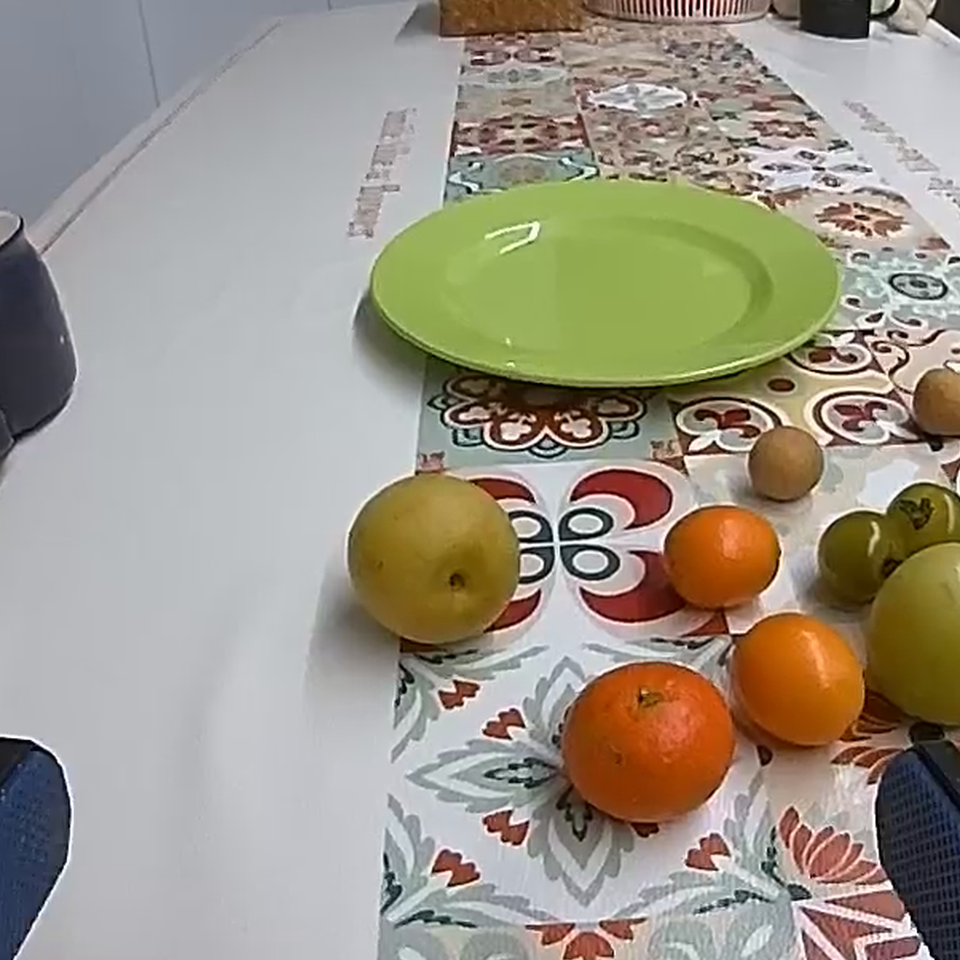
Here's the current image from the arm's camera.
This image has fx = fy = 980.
Q1. To push the black mug seen at (842, 8) aside, should the gripper travel along the right or left part of the frame?
A1. right

Q2. With a gradient filter shading the upper part of the frame, which of the black mug seen at (842, 8) or the large orange seen at (646, 735) receives heavier shading?
A2. the black mug

Q3. From the camera's viewpoint, on which side of the black mug seen at (842, 8) is the large orange seen at (646, 735) located: right or left?
A3. left

Q4. In a y-up frame laid over the photo, is the y component of the offset vector from the large orange seen at (646, 735) toward the black mug seen at (842, 8) positive or negative?
A4. positive

Q5. From which side should air be blown at the large orange seen at (646, 735) to move it away from the photo's middle, left or right?
A5. left

